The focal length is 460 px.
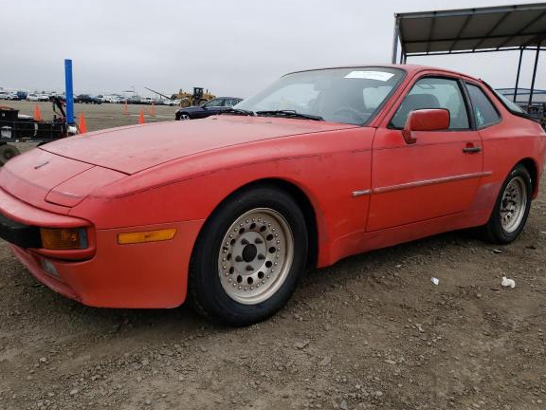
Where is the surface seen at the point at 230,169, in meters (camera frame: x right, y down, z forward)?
(-0.20, -0.17, 2.19)

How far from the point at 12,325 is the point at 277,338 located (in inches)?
54.1

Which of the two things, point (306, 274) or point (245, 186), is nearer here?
point (245, 186)

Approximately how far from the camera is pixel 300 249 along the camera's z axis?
8.46 feet

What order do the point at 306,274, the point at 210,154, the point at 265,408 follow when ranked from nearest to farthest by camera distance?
the point at 265,408, the point at 210,154, the point at 306,274

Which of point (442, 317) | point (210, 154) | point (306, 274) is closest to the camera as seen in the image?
point (210, 154)

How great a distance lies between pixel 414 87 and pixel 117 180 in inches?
87.2

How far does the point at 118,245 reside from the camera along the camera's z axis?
6.44 ft

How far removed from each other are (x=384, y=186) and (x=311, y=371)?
50.2 inches

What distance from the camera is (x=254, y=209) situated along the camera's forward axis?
2352mm

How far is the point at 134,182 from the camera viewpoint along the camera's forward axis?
1970mm

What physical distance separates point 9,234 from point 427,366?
6.52ft

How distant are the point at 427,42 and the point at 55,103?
35.9 ft

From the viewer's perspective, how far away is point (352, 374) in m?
2.10

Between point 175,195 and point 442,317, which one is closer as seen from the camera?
point 175,195

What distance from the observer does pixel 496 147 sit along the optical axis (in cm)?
374

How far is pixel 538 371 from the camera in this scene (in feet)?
7.22

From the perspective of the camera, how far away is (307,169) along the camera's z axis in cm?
250

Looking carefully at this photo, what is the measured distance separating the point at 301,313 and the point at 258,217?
624 mm

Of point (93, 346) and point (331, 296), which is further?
point (331, 296)

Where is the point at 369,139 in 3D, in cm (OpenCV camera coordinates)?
(58, -40, 282)

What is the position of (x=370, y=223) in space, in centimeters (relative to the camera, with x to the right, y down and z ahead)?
(60, 11, 289)

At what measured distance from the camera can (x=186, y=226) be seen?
209 cm
